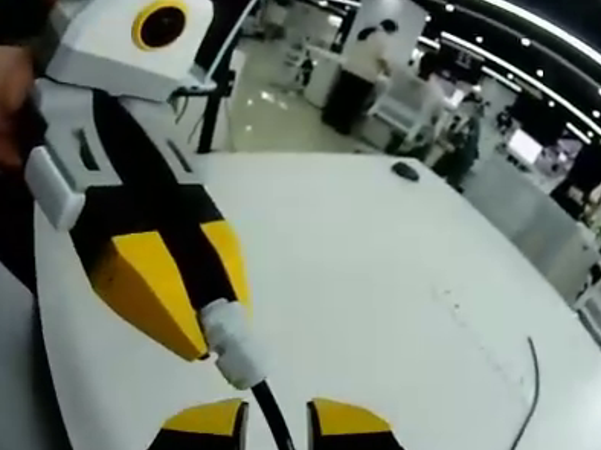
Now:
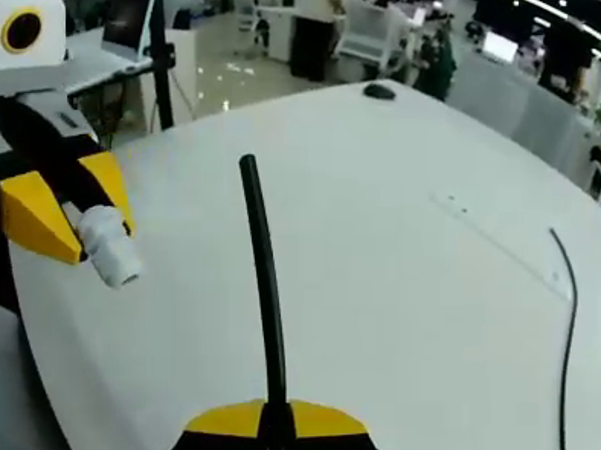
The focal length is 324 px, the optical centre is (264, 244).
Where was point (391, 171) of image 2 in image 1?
[401, 254]
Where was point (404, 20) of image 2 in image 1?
[442, 98]
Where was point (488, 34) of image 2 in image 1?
[517, 130]
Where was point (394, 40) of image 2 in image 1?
[427, 115]
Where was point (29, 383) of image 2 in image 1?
[35, 369]
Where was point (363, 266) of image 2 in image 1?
[362, 338]
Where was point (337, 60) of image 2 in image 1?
[368, 119]
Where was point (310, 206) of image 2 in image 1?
[326, 272]
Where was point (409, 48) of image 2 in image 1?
[439, 125]
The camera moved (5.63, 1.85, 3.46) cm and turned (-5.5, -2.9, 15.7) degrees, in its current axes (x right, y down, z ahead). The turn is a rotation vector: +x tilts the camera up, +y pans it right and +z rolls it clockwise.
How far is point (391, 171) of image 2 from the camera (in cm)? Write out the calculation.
Same point in image 1: (401, 254)
Lens distortion: too large to triangulate
Estimated depth ~ 52.5 cm
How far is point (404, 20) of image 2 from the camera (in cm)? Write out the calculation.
Same point in image 1: (442, 98)
Lens distortion: too large to triangulate
Estimated depth ~ 218.4 cm
